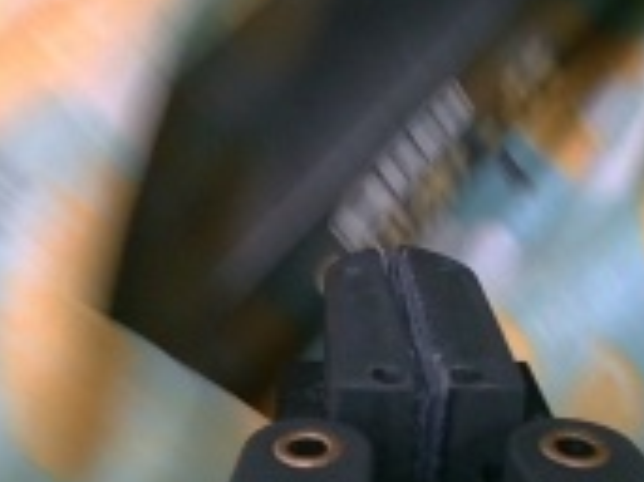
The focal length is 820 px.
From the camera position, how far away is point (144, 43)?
171mm

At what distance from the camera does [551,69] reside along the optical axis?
209 millimetres

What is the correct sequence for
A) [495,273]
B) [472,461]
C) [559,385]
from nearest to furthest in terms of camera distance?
[472,461], [559,385], [495,273]

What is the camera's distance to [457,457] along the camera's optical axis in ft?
0.262

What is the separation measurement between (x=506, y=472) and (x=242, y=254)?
8.6cm

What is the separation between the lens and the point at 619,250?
188 millimetres

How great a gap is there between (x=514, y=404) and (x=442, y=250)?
125 mm

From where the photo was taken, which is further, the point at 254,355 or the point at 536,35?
the point at 536,35

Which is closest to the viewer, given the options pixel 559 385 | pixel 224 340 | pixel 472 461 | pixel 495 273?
pixel 472 461

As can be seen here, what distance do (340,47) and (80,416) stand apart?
0.089 meters

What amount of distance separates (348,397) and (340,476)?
1.2 centimetres

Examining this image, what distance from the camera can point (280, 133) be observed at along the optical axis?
0.161 m

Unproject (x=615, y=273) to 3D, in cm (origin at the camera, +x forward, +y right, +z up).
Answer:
(18.5, 6.6, -0.7)

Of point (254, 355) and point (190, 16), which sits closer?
point (254, 355)

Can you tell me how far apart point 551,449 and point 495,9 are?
0.387 ft

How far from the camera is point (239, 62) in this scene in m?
0.171

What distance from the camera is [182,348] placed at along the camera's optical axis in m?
0.148

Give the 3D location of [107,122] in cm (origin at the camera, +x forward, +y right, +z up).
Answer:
(16.3, -4.3, 2.3)

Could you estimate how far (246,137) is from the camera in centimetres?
16.1

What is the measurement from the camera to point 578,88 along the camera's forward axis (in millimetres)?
216

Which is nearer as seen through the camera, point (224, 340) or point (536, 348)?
point (224, 340)

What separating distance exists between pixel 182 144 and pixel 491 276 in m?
0.081

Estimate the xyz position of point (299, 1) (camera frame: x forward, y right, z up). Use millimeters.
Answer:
(177, -5, 51)
